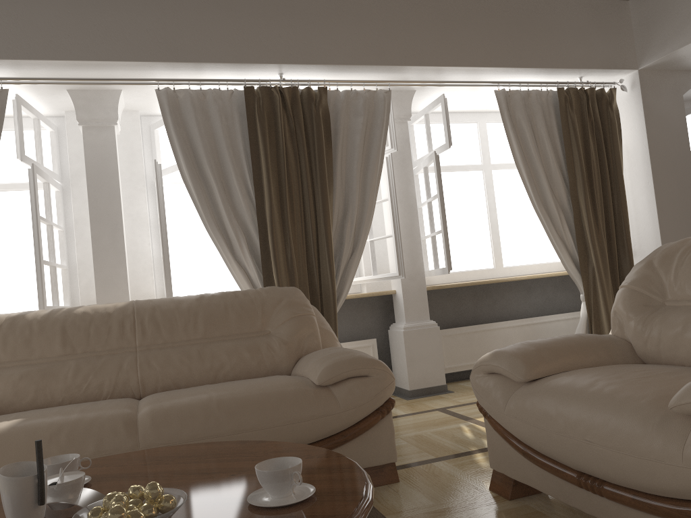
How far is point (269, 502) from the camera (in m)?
1.308
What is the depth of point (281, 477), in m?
1.274
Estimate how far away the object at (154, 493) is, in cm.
126.3
